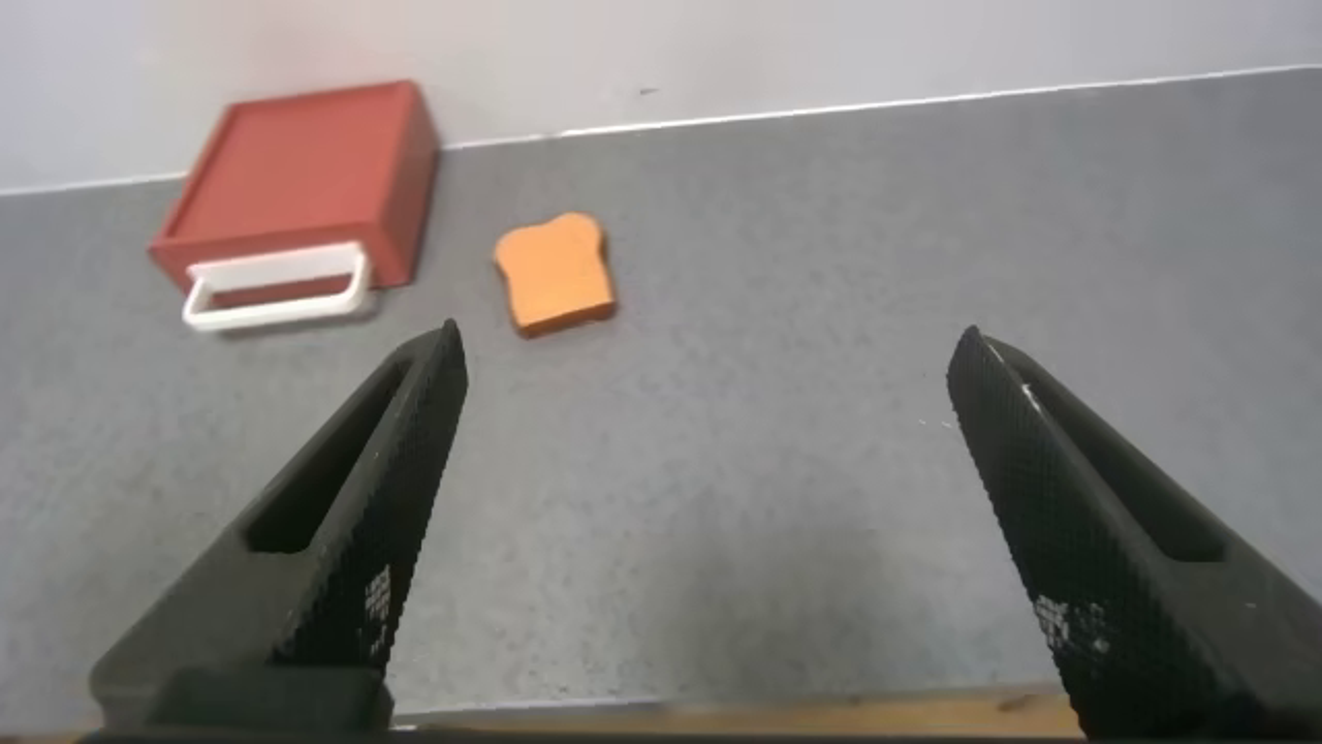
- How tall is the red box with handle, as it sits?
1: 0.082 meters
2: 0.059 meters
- 1
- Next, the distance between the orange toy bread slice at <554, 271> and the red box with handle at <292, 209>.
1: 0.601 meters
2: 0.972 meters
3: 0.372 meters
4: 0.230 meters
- 4
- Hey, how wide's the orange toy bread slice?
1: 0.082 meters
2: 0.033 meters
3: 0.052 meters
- 1
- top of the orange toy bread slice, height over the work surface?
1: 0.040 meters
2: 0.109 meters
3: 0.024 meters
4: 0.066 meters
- 3
